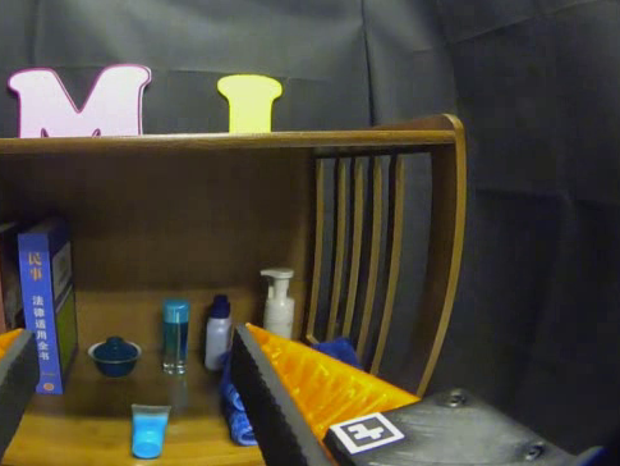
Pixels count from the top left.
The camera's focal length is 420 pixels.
Answer this for the image: the point at (352, 219) closer to the camera than the point at (444, 209)? (Y/N) Answer: N
What's the depth of the point at (65, 62) in this frame, in cm? Answer: 76.0
What depth would a depth sensor at the camera report for the point at (93, 73), in cm? Answer: 79.2
I'd like the distance from the camera to the point at (225, 318). Give it in cm. Answer: 58.2
depth of the point at (77, 144)
Give it in cm. Answer: 24.8
What's the depth of the point at (104, 365) in this frame, in cm? Answer: 50.8
